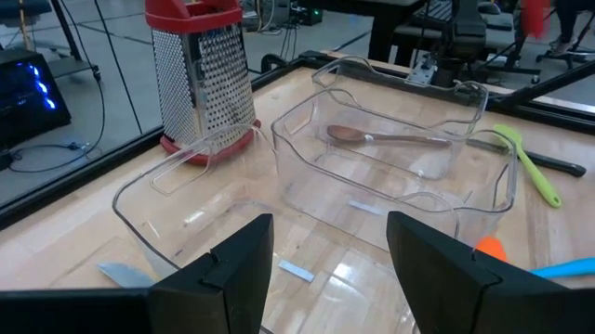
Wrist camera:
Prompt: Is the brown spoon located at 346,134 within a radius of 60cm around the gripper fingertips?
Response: Yes

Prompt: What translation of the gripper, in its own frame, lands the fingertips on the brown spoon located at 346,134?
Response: Right by 7.1cm, then down by 6.8cm, then forward by 43.3cm

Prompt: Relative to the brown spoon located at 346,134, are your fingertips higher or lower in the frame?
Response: Lower

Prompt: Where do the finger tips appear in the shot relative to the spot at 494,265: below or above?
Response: Above

